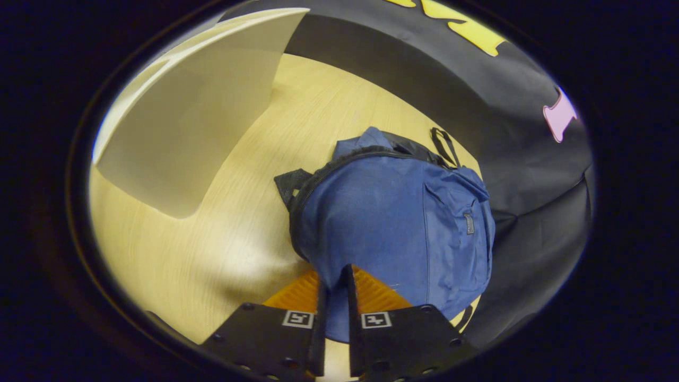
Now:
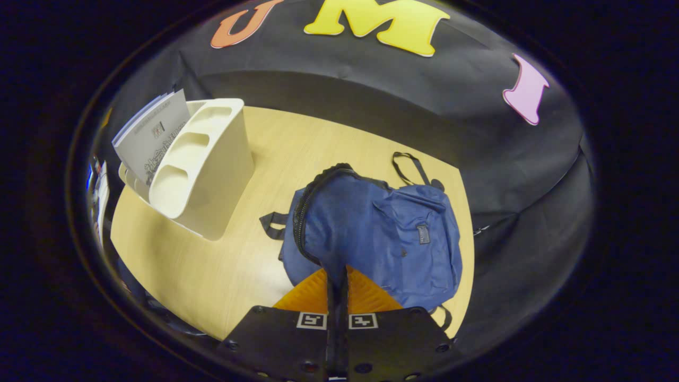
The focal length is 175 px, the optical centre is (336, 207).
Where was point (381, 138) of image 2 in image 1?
[415, 109]
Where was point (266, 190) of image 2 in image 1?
[287, 130]
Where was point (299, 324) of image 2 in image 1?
on the gripper
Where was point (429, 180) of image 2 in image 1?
[461, 165]
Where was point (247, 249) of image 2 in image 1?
[247, 222]
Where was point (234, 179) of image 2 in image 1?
[248, 98]
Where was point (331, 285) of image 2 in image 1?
on the gripper
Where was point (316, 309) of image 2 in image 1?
on the gripper
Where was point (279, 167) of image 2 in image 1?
[307, 107]
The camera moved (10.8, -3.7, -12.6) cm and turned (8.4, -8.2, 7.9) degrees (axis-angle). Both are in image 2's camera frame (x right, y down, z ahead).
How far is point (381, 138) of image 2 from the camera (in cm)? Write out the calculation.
Same point in image 1: (415, 109)
Lens distortion: too large to triangulate
Estimated depth ≈ 56.2 cm
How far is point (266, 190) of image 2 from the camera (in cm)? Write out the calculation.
Same point in image 1: (287, 130)
Lens distortion: too large to triangulate
Estimated depth ≈ 37.2 cm
